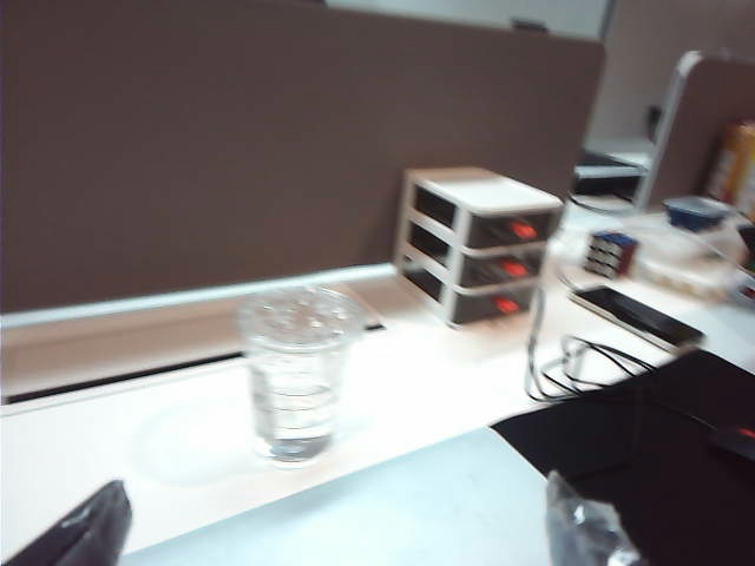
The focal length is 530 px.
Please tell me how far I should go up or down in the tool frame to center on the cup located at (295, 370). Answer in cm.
15.2 cm down
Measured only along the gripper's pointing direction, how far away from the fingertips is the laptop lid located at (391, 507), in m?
0.181 m
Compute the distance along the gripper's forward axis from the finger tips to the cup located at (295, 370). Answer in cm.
22.9 cm
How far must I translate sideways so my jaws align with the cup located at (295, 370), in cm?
5.7 cm to the left
